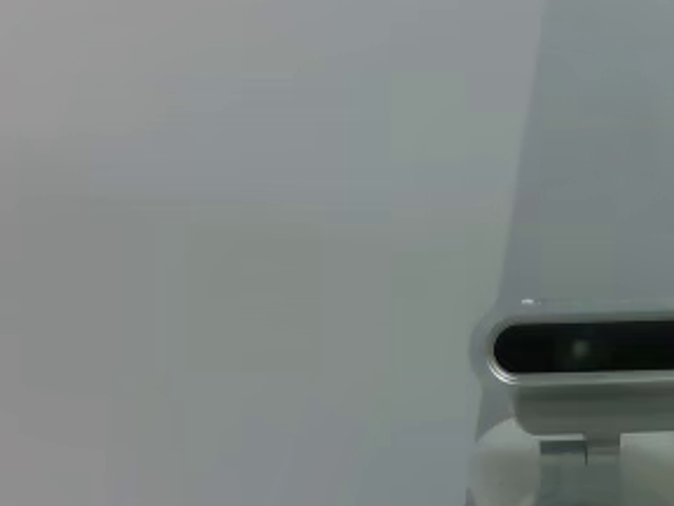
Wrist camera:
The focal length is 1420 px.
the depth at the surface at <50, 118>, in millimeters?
Close to 883 millimetres.
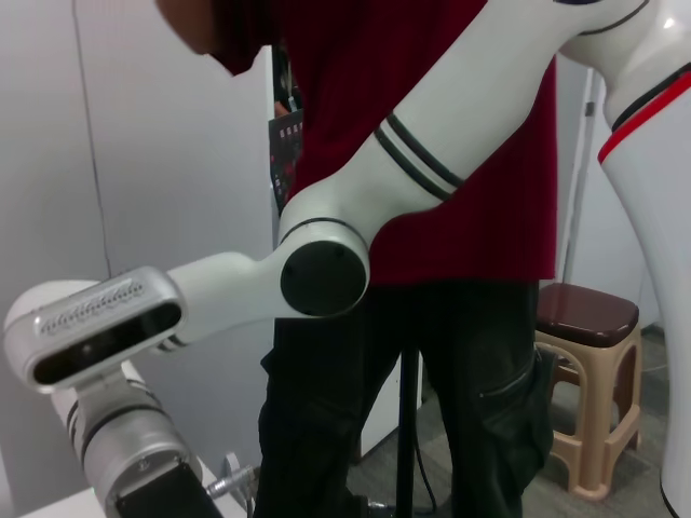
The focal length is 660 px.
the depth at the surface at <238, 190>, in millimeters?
Close to 1481 millimetres.
